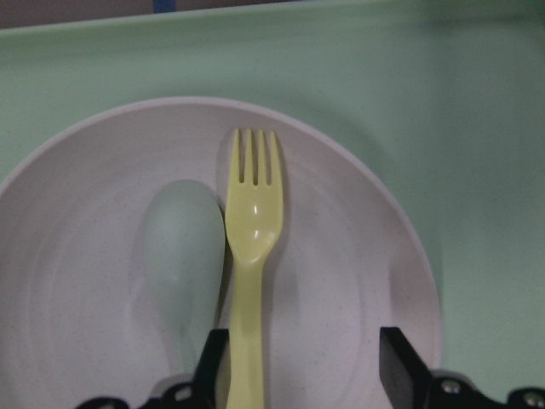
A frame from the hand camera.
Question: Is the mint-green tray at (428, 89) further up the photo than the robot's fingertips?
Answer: Yes.

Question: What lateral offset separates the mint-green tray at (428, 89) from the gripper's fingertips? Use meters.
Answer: 0.057 meters right.

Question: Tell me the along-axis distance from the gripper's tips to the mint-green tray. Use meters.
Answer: About 0.028 meters.

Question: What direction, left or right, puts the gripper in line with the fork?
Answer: Left.

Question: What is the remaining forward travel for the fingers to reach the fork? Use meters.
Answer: About 0.016 meters.

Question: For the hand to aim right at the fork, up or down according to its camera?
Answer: Up.

